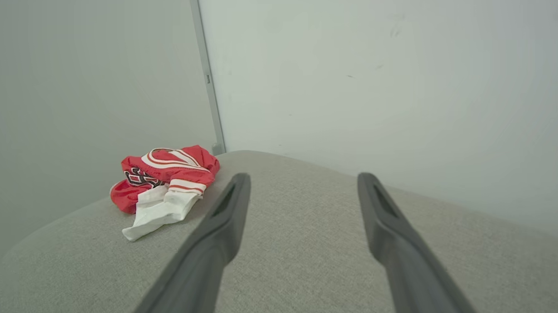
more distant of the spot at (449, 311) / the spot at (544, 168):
The spot at (544, 168)
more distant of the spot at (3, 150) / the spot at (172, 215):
The spot at (3, 150)
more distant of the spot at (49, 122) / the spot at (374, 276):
The spot at (49, 122)
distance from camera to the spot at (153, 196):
44 cm
